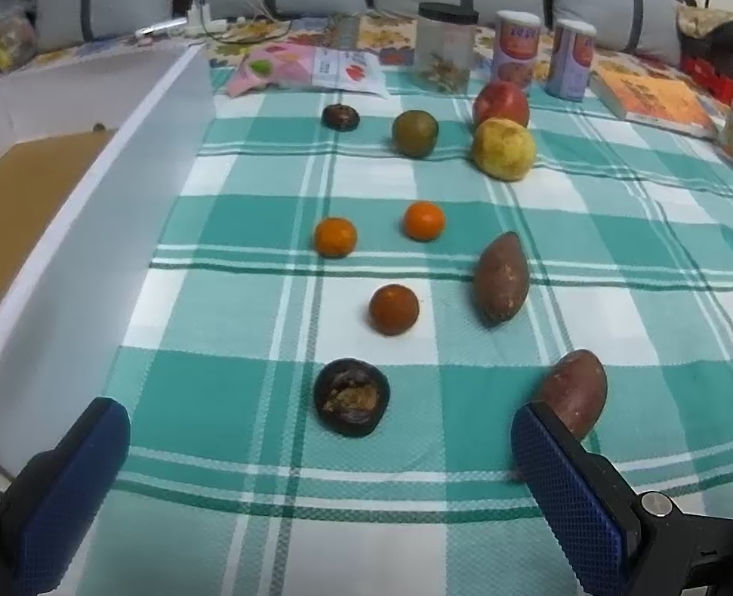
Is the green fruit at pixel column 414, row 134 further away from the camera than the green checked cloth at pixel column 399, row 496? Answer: Yes.
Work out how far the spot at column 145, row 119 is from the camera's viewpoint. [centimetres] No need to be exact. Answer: Roughly 30 cm.
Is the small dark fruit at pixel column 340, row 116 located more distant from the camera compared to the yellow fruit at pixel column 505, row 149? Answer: Yes.
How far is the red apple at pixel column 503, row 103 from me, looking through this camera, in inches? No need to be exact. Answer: Roughly 18 in.
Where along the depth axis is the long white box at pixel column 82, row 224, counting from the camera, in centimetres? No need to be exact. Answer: Roughly 22 cm.
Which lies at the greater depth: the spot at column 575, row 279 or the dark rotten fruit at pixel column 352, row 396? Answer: The spot at column 575, row 279.
